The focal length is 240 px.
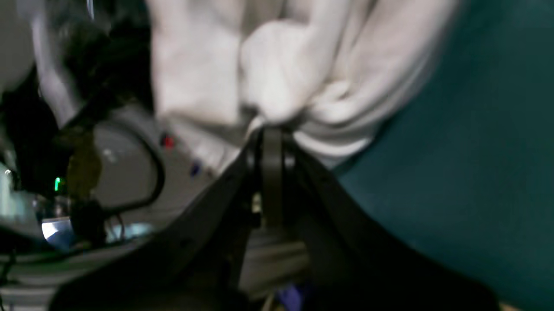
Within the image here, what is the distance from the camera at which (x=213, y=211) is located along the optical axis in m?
0.07

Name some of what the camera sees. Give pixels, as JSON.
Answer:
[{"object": "T-shirt", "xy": [281, 74]}]

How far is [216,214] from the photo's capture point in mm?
67

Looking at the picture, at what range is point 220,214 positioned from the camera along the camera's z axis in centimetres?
6.7

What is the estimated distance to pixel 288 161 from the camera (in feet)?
0.31

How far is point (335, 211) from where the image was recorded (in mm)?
68

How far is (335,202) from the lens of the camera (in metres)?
0.07

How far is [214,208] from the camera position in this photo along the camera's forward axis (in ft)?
0.23
